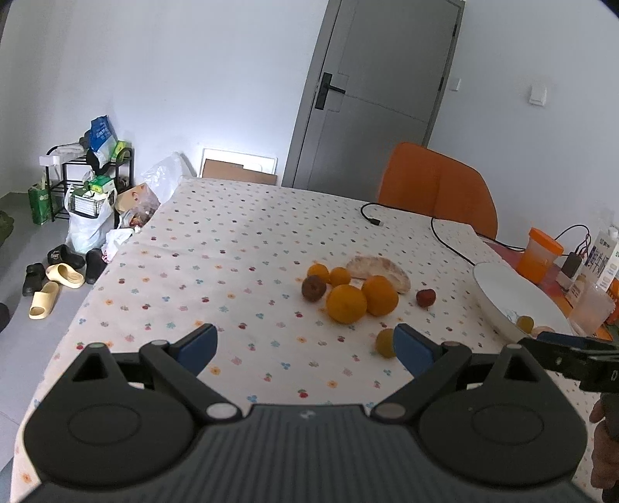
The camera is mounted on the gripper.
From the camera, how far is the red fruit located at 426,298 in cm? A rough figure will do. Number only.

33

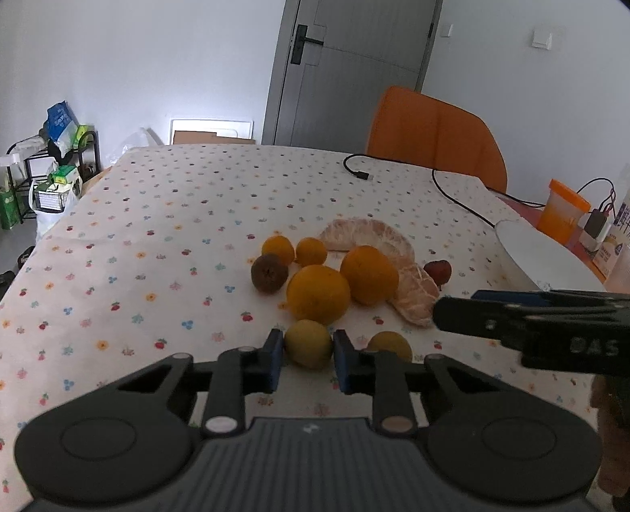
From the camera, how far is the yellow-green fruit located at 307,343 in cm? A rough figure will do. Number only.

15

